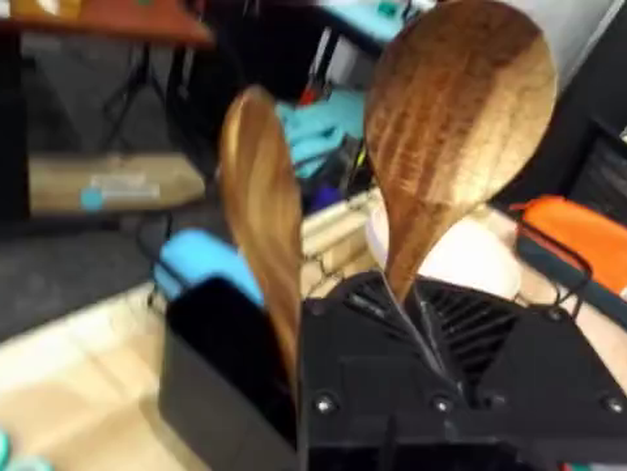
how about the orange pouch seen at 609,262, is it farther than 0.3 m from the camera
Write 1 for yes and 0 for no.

1

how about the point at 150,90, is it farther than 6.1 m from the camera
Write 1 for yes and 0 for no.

0

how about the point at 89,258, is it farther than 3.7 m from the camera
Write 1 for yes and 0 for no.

0

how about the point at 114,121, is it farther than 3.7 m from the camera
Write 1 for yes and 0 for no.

0

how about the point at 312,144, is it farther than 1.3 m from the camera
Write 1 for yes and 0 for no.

1

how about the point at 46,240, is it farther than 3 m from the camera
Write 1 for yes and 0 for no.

0

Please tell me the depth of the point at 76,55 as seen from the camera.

2.78 m.

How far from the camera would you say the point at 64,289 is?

1.39 m.

